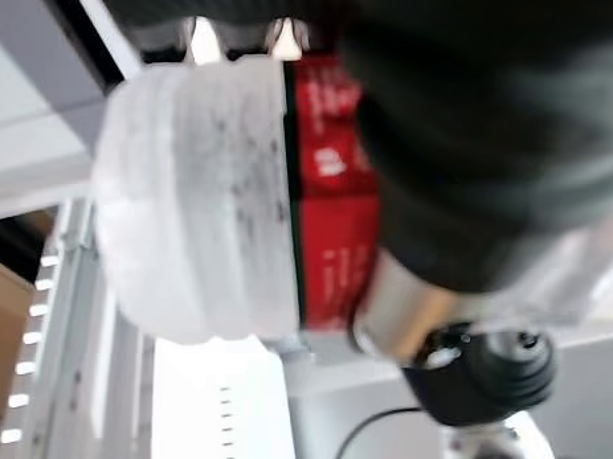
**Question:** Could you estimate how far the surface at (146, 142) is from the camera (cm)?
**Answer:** 8.0 cm

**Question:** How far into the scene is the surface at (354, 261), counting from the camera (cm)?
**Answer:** 8.5 cm

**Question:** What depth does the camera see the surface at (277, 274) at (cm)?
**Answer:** 8.5 cm

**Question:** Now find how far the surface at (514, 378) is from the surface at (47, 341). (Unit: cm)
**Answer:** 33.5 cm

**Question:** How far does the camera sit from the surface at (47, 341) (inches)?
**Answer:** 12.7 in

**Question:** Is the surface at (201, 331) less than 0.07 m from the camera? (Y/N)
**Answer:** N

